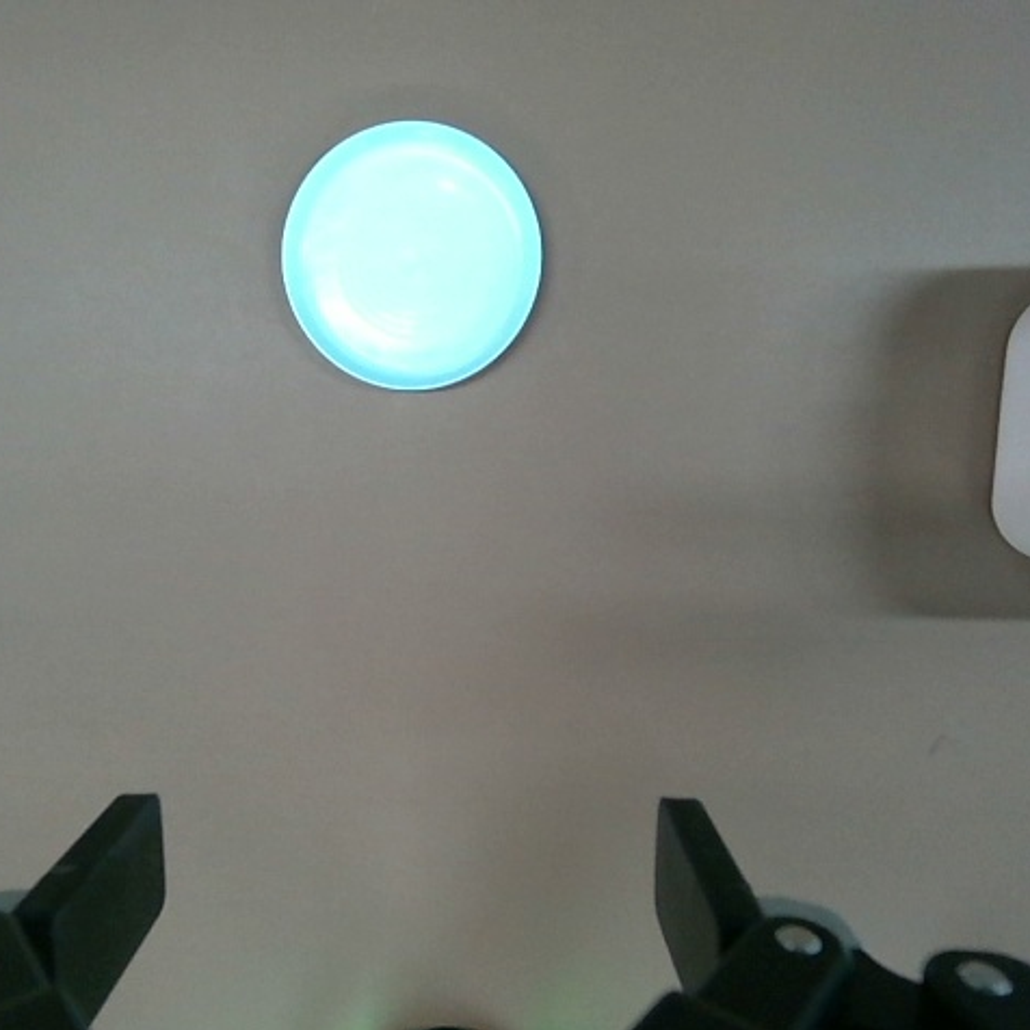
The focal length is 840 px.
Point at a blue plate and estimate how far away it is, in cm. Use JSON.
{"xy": [414, 232], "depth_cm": 60.3}
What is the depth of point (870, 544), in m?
0.630
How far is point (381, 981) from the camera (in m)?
0.704
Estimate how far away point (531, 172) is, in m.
0.599
